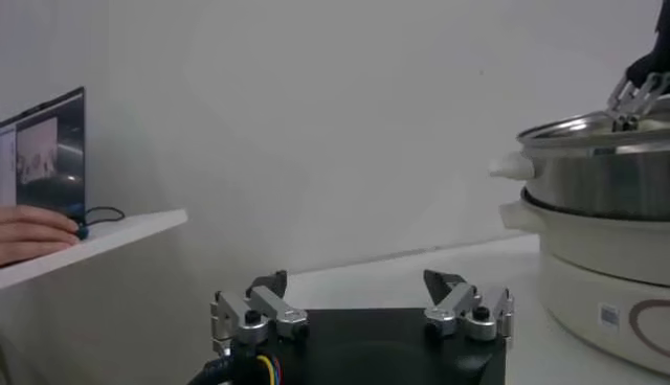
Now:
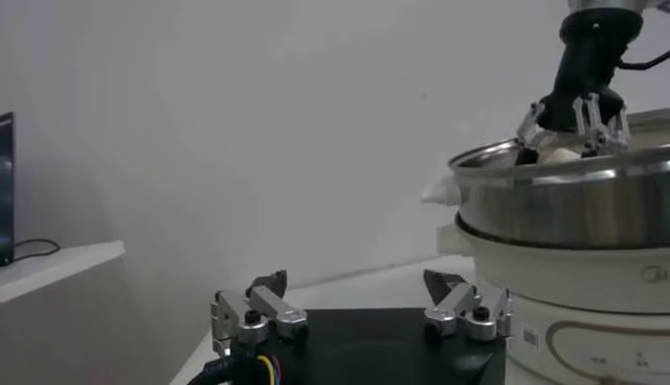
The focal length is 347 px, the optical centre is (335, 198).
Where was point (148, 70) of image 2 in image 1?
[207, 47]
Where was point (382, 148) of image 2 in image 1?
[436, 127]
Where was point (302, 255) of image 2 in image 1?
[349, 233]
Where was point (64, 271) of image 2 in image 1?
[138, 231]
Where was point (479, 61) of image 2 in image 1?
[546, 36]
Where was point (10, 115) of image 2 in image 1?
[82, 89]
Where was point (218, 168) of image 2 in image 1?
[270, 145]
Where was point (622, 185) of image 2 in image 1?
out of view
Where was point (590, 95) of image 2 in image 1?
out of view
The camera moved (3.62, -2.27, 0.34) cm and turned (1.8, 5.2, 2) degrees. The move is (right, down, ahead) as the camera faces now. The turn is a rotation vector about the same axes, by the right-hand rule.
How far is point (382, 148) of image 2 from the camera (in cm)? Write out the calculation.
In image 1: (436, 127)
Lens distortion: small
Without the rotation = (436, 127) rotated by (-1.8, -5.2, -2) degrees = (400, 137)
Disparity in x = 400 − 382 = 18 px
Pixels from centre = 400 − 335 = 65 px
Depth = (focal length × move right − pixels from centre × move ahead) / disparity = (347 × 3.62 − 65 × 0.34) / 18 = (1256.14 − 22.1) / 18 = 1234.04 / 18 = 68.6 cm
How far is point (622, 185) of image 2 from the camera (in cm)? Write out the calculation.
In image 1: out of view, so can't triangulate
Estimated depth ≈ 25.0 cm
